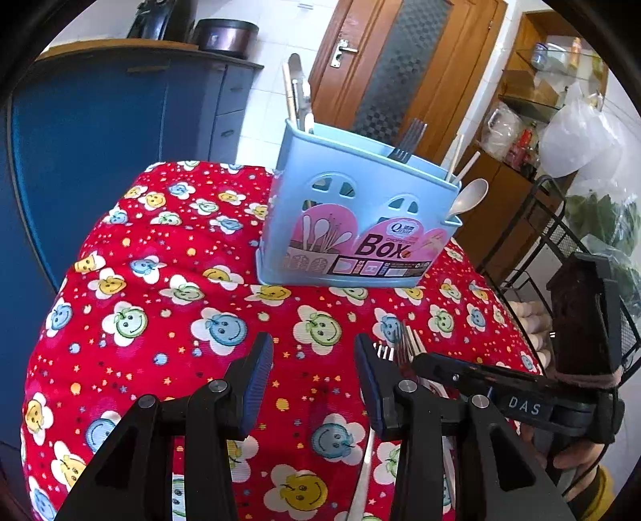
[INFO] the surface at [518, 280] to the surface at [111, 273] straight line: 876 mm
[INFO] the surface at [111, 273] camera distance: 169 mm
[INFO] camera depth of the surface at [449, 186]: 174 mm
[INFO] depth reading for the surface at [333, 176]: 157 mm
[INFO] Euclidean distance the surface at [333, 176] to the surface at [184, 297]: 146 mm
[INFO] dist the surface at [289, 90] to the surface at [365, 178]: 90 mm
